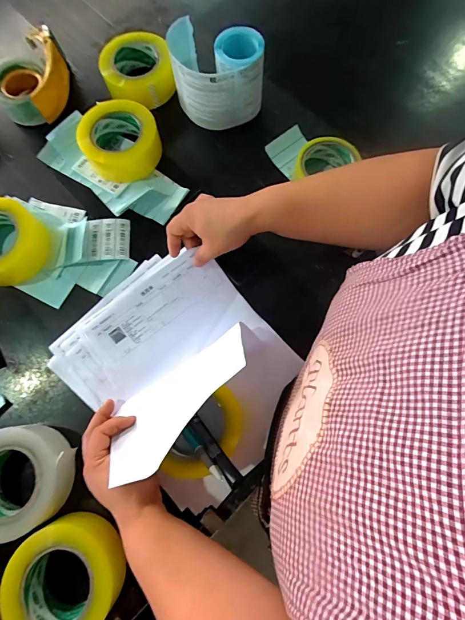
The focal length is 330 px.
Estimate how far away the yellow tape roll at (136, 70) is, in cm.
58.9
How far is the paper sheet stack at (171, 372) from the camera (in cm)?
41.7
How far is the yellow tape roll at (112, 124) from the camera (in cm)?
54.9
